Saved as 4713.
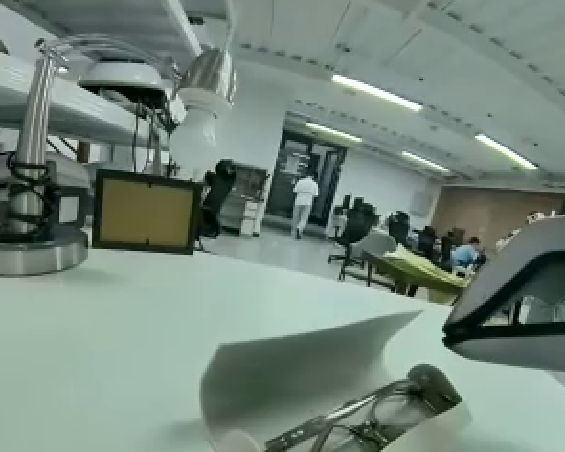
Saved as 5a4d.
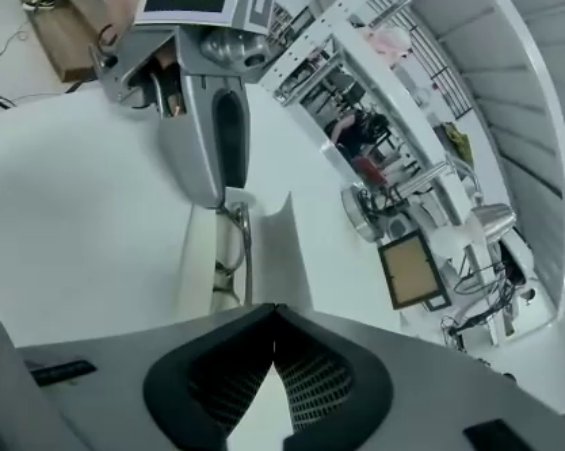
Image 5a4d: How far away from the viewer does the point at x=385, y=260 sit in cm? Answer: The depth is 44.6 cm.
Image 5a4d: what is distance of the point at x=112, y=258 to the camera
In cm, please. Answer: It's roughly 11.4 cm from the lens.
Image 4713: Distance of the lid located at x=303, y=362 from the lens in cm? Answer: I'd estimate 14.5 cm.
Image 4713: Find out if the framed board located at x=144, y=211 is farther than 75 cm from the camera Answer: nope
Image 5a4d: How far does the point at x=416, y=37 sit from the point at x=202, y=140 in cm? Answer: About 645.5 cm.
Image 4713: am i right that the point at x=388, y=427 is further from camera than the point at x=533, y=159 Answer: nope
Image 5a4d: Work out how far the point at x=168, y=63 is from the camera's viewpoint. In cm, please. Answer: Estimated at 9.6 cm.
